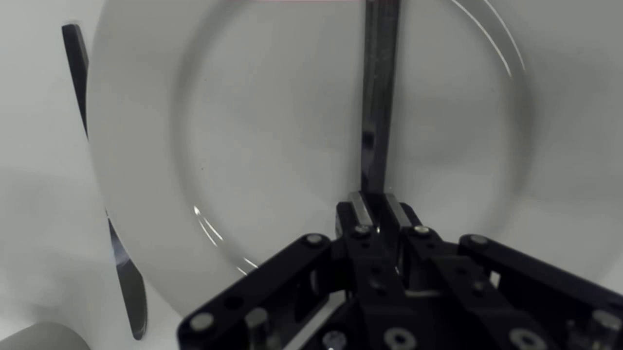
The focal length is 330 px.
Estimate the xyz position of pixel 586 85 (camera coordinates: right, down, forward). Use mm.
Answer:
(114, -36, 136)

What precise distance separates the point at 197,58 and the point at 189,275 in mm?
120

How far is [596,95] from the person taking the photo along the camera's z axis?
135 mm

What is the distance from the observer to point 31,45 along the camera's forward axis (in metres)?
0.201

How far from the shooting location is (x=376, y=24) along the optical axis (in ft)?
0.500

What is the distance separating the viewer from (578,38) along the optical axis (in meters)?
0.133

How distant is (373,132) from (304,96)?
4.0cm

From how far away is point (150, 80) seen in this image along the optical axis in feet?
0.568

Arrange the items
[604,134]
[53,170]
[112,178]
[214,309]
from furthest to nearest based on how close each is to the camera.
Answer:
1. [53,170]
2. [112,178]
3. [604,134]
4. [214,309]

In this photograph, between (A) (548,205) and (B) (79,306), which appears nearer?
(A) (548,205)

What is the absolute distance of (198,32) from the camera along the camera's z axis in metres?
0.169

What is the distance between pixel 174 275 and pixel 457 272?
0.504 ft

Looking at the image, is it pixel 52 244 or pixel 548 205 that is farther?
pixel 52 244

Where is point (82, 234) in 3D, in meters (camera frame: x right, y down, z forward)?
(-0.149, 0.040, 0.221)

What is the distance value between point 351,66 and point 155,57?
0.327 feet

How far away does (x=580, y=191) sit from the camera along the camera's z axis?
0.470 feet

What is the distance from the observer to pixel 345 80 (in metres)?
0.165
